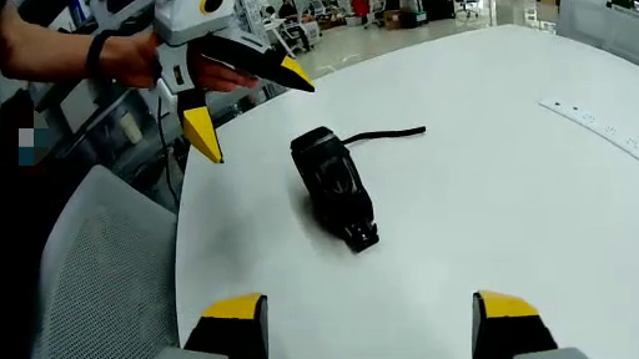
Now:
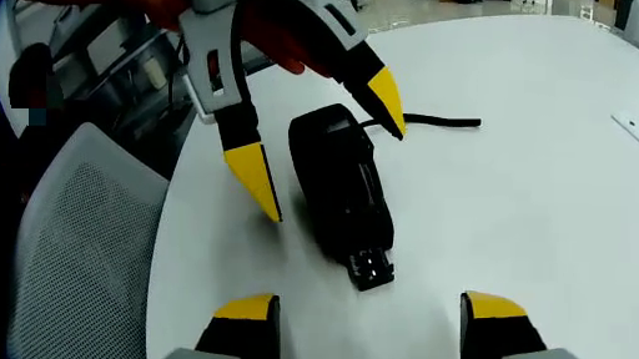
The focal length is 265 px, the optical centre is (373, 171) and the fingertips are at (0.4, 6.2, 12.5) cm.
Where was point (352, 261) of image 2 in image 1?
[347, 230]
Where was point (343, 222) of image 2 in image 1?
[337, 203]
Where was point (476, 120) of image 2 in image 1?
[422, 127]
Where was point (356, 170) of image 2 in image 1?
[341, 163]
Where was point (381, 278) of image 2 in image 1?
[370, 239]
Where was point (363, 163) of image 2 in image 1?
[346, 158]
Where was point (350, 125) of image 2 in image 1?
[332, 138]
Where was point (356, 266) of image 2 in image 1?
[350, 232]
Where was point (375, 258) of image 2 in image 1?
[362, 226]
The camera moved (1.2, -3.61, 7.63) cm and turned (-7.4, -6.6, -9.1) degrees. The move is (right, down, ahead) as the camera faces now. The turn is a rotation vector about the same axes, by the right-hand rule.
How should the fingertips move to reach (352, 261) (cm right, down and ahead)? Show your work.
Same point in image 1: (347, 230)
Lens distortion: small
With the camera's turn undone = (347, 230) rotated by (7.4, 6.6, 9.1) degrees = (372, 192)
Disparity in y = 192 - 261 = -69 px
Pixels from centre = 192 - 171 = 21 px
Depth = (focal length * move down - pixels from centre * move ahead) / disparity = (265 * (-3.61) - 21 * 7.63) / (-69) = (-956.65 - 160.23) / (-69) = -1116.88 / (-69) = 16.2 cm
Right of the camera ≈ -1.3 cm
Down from the camera ≈ 5.7 cm
Offset = (right, down, depth) - fingertips = (-1.3, 5.7, 16.2) - (0.4, 6.2, 12.5) = (-1.7, -0.5, 3.7) cm
Between the fingers? no
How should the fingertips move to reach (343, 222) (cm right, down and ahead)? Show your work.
Same point in image 1: (337, 203)
Lens distortion: small
With the camera's turn undone = (337, 203) rotated by (7.4, 6.6, 9.1) degrees = (366, 165)
Disparity in y = 165 - 222 = -57 px
Pixels from centre = 165 - 171 = -6 px
Depth = (focal length * move down - pixels from centre * move ahead) / disparity = (265 * (-3.61) - (-6) * 7.63) / (-57) = (-956.65 - (-45.78)) / (-57) = -910.87 / (-57) = 16.0 cm
Right of the camera = (x - centre x) * depth / focal length = (343 - 373) * 16.0 / 265 = -1.8 cm
Down from the camera = (y - centre y) * depth / focal length = (222 - 171) * 16.0 / 265 = 3.1 cm
Offset = (right, down, depth) - fingertips = (-1.8, 3.1, 16.0) - (0.4, 6.2, 12.5) = (-2.2, -3.1, 3.5) cm
Between the fingers? no
